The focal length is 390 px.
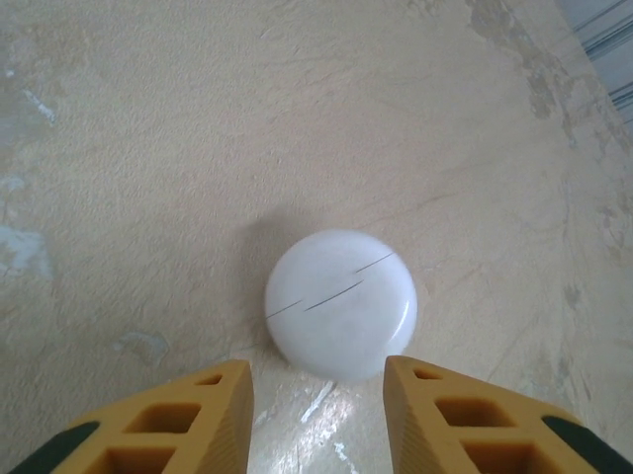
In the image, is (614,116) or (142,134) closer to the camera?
(142,134)

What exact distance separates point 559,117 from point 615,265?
0.138 meters

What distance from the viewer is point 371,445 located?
0.144 metres

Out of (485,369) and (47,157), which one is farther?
(485,369)

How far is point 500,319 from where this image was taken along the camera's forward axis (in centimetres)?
21.0

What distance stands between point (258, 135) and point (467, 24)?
231 mm

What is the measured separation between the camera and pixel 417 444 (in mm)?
60

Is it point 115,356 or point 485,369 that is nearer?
point 115,356

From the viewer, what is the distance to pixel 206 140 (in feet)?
0.466

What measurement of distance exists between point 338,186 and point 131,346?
0.340ft

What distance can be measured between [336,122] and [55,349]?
14.1cm

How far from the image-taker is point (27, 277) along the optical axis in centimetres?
10.1

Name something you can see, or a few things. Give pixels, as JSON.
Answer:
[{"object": "white round charging case", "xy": [341, 302]}]

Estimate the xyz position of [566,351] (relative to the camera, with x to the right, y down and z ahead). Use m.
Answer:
(0.159, 0.073, 0.238)

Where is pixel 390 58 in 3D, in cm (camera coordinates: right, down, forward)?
(4.5, -10.2, 22.2)

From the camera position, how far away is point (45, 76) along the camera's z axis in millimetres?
118

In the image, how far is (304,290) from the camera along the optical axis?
0.401 feet

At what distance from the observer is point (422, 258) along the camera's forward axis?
0.621ft
